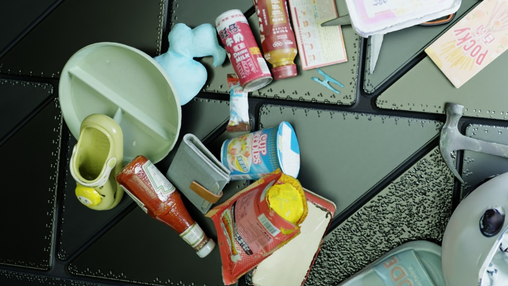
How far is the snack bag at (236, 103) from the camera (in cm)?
91.2
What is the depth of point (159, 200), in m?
0.880
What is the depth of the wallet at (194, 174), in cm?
88.7
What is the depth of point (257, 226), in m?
0.821
